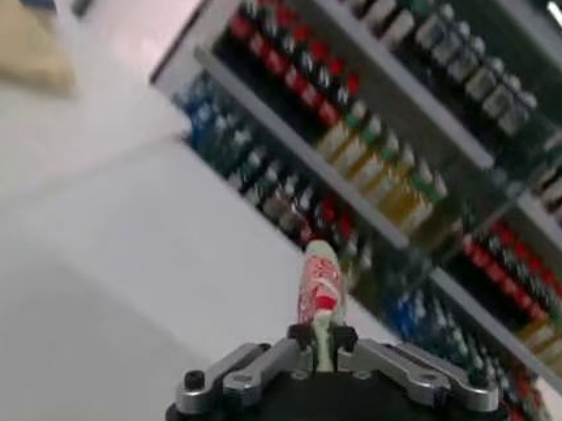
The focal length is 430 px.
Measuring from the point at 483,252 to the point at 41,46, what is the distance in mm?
1341

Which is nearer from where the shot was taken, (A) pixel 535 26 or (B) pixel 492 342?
(A) pixel 535 26

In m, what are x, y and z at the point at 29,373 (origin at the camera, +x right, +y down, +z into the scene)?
(-0.139, 0.090, 0.237)

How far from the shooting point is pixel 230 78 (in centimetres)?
130.7

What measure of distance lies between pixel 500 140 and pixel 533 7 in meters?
0.372

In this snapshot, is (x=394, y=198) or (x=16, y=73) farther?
(x=394, y=198)

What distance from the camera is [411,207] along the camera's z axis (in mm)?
1371

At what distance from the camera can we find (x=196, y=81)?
1579 mm

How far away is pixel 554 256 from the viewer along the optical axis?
164.6 centimetres

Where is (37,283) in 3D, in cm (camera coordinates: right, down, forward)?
(-15.7, 4.7, 28.0)

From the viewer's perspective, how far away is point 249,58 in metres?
1.316

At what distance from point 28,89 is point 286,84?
969mm

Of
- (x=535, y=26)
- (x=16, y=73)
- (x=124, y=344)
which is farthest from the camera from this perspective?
(x=535, y=26)

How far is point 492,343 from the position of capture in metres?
1.675

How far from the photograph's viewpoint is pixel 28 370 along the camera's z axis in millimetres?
238

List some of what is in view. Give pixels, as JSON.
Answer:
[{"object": "shirt", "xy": [318, 293]}]

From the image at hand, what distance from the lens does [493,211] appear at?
1.191 metres

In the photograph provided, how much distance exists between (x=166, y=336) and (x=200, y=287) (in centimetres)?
7.1
